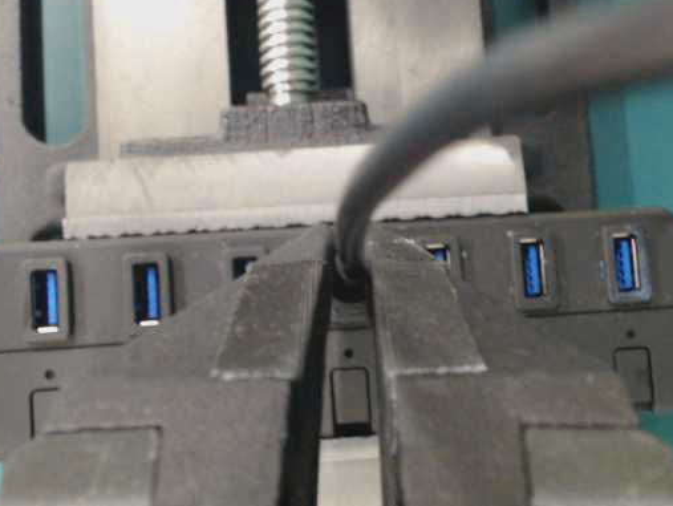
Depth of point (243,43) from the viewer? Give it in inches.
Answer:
8.9 inches
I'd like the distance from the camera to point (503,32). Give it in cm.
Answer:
25.0 centimetres
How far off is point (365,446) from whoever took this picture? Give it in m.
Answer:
0.187 metres
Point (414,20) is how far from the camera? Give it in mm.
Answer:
217 millimetres
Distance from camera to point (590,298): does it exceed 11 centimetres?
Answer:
yes
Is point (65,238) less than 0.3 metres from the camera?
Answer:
yes
